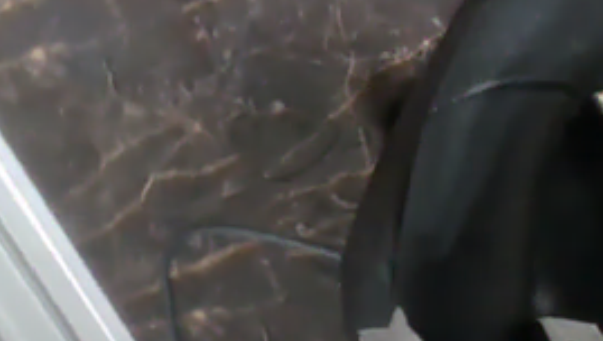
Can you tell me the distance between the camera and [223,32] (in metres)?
0.429

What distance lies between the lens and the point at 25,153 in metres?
0.480

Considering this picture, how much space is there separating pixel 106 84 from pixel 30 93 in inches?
1.53

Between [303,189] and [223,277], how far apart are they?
0.212 ft

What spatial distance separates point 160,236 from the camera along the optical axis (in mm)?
483

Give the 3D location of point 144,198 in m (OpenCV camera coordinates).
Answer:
(-0.073, 0.013, 0.476)

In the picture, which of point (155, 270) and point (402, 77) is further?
point (155, 270)

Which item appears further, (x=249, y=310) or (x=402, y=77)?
(x=249, y=310)

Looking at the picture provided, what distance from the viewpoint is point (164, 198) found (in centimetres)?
47.3

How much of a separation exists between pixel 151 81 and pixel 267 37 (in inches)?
2.35

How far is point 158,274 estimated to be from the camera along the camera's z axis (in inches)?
19.44

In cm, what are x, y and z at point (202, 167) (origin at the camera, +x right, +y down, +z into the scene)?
(-4.5, -0.2, 46.1)

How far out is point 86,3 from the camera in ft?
1.434

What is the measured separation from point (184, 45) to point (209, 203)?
0.251 ft

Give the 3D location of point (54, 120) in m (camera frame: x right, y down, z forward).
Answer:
(-0.114, -0.023, 0.468)

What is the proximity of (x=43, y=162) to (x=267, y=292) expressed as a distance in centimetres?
12.3

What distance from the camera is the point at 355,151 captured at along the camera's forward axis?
44.0cm

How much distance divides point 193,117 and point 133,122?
0.029 meters

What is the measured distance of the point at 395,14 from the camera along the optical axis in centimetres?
40.8

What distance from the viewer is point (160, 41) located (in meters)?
0.437
